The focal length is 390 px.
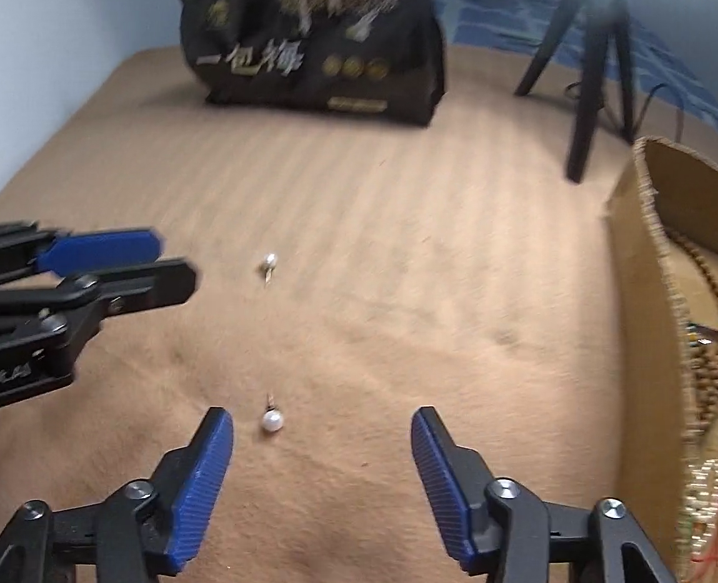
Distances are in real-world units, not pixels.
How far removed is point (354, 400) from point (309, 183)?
0.482 ft

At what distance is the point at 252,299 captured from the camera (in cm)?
19.5

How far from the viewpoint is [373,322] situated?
0.18m

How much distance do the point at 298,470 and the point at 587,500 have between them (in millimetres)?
127

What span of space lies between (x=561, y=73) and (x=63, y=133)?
61.9cm

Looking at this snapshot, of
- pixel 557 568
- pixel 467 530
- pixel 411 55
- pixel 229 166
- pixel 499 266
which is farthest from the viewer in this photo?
pixel 229 166

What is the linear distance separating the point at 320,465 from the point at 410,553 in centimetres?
5.2

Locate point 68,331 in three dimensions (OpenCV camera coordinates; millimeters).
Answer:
(-74, 9, 77)

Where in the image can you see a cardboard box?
(662,251)

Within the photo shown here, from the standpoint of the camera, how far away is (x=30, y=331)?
0.07 metres

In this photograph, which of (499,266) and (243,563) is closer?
(243,563)

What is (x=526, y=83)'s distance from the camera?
0.31 meters

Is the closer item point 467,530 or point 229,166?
point 467,530

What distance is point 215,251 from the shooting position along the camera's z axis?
0.22 meters

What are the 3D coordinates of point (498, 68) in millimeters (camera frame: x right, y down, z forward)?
(156, -244, 349)

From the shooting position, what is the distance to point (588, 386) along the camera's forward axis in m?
0.15

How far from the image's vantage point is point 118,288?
0.363 ft

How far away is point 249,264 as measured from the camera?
0.21 metres
